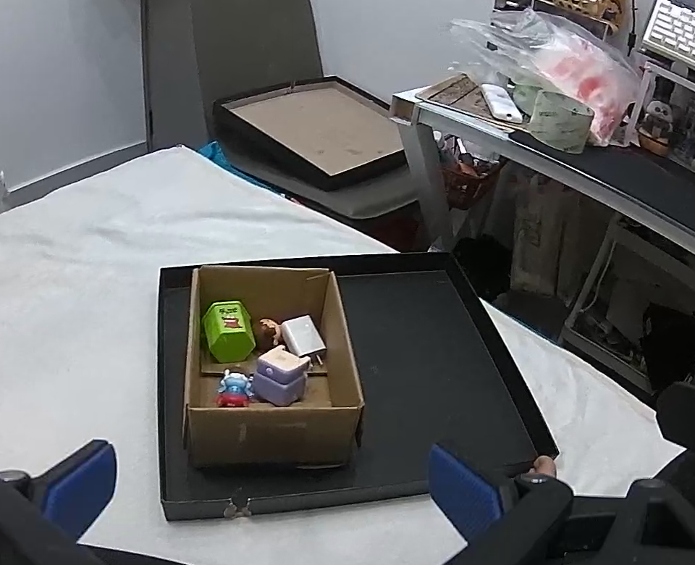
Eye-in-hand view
Q1. Find the distance between the surface at <360, 112> and the camera.
[A] 279.0 centimeters
[B] 190.4 centimeters
[C] 130.0 centimeters
[D] 88.8 centimeters
A1. C

Q2. What distance separates the surface at <622, 35> from the surface at <133, 293>?
[A] 19.2 centimeters
[B] 56.2 centimeters
[C] 32.9 centimeters
[D] 96.0 centimeters
A2. D

Q3. Judging by depth only, is the surface at <488, 248> nearer to the viewer than the surface at <303, 221>?
[A] Yes
[B] No
A3. B

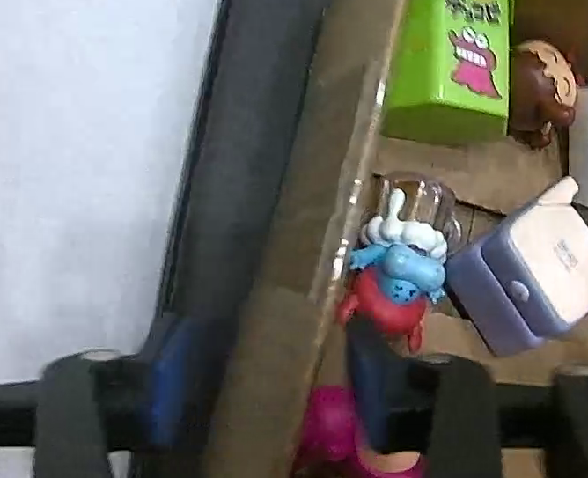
Q4. Find the distance between the surface at <55, 150> and the camera.
[A] 23.3 centimeters
[B] 13.4 centimeters
[C] 40.5 centimeters
[D] 70.5 centimeters
A4. A

Q5. What distance separates the surface at <194, 190> from the surface at <249, 272>?
[A] 3.6 centimeters
[B] 5.3 centimeters
A5. A

Q6. Judging by depth only, is the surface at <557, 241> nearer to the viewer than the surface at <220, 213>?
[A] No
[B] Yes
A6. B

